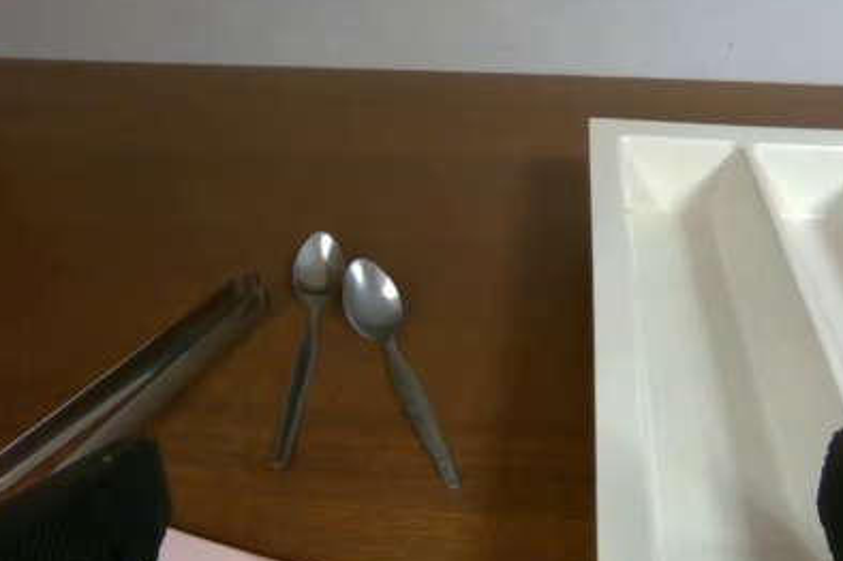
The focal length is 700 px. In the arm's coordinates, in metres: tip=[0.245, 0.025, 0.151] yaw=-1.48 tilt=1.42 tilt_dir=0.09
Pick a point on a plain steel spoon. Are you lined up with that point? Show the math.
Plain steel spoon: at (317, 268)
Going straight down, the gripper lands: below the image
Gap right in the image ≈ -0.097 m
Gap up in the image ≈ 0.238 m
Image right, in the arm's axes = (cos(yaw), sin(yaw)) = (cos(-1.48), sin(-1.48)) = (0.091, -0.996)
Image up, in the arm's axes = (-sin(yaw), cos(yaw)) = (0.996, 0.091)
Move = gap right × image right + gap up × image up = -0.097 × (0.091, -0.996) + 0.238 × (0.996, 0.091) = (0.228, 0.118) m
Target = tip + move = (0.245, 0.025) + (0.228, 0.118) = (0.473, 0.143) m
Length of the move = √(0.228² + 0.118²) = 0.257 m
Lined up (within 0.02 m)? 0.257 ≥ 0.02, so no
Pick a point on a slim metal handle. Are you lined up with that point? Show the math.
Slim metal handle: at (407, 386)
Going straight down, the gripper lands: below the image
Gap right in the image ≈ -0.041 m
Gap up in the image ≈ 0.163 m
Image right, in the arm's axes = (cos(yaw), sin(yaw)) = (cos(-1.48), sin(-1.48)) = (0.091, -0.996)
Image up, in the arm's axes = (-sin(yaw), cos(yaw)) = (0.996, 0.091)
Move = gap right × image right + gap up × image up = -0.041 × (0.091, -0.996) + 0.163 × (0.996, 0.091) = (0.159, 0.056) m
Target = tip + move = (0.245, 0.025) + (0.159, 0.056) = (0.404, 0.081) m
Length of the move = √(0.159² + 0.056²) = 0.169 m
Lined up (within 0.02 m)? 0.169 ≥ 0.02, so no
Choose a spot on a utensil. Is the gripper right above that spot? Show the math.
Utensil: at (371, 290)
Going straight down, the gripper lands: below the image
Gap right in the image ≈ -0.062 m
Gap up in the image ≈ 0.209 m
Image right, in the arm's axes = (cos(yaw), sin(yaw)) = (cos(-1.48), sin(-1.48)) = (0.091, -0.996)
Image up, in the arm's axes = (-sin(yaw), cos(yaw)) = (0.996, 0.091)
Move = gap right × image right + gap up × image up = -0.062 × (0.091, -0.996) + 0.209 × (0.996, 0.091) = (0.203, 0.081) m
Target = tip + move = (0.245, 0.025) + (0.203, 0.081) = (0.448, 0.106) m
Length of the move = √(0.203² + 0.081²) = 0.219 m
Lined up (within 0.02 m)? 0.219 ≥ 0.02, so no
